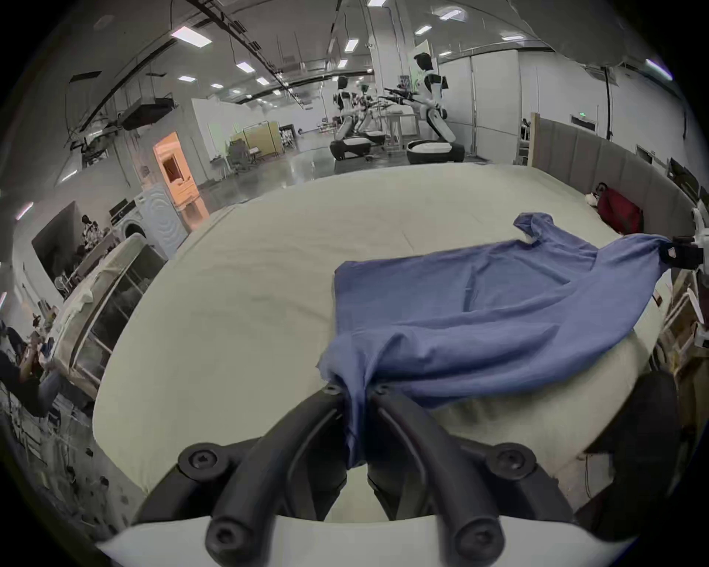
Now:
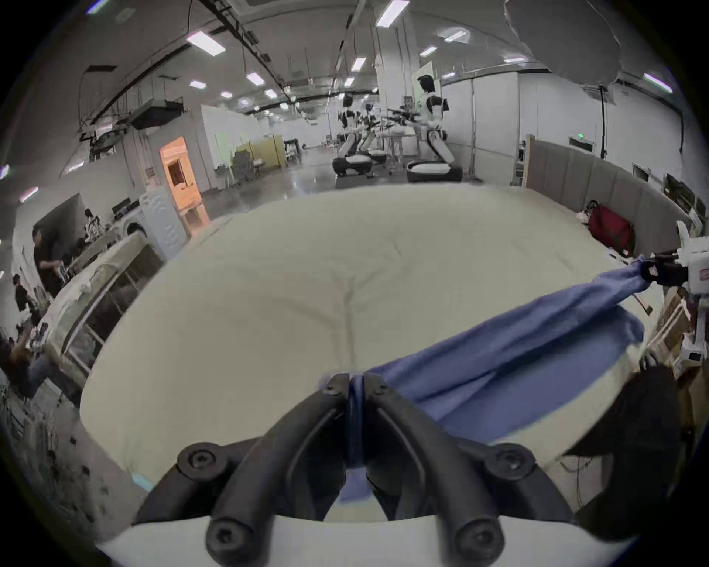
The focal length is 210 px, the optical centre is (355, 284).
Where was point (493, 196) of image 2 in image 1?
[499, 176]
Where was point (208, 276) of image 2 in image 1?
[207, 275]
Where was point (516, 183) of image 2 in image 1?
[520, 162]
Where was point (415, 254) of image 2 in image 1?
[422, 242]
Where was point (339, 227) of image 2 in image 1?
[340, 214]
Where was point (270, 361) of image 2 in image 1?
[275, 366]
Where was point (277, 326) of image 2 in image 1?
[280, 328]
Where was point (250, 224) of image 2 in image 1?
[248, 216]
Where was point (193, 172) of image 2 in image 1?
[188, 166]
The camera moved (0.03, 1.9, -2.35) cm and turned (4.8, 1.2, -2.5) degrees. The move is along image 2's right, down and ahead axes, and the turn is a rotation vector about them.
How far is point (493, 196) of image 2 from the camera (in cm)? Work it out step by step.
Same point in image 1: (499, 176)
Lens distortion: too large to triangulate
Depth by eye ≈ 80.8 cm
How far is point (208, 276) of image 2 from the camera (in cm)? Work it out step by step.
Same point in image 1: (207, 275)
Lens distortion: too large to triangulate
Depth by eye ≈ 49.3 cm
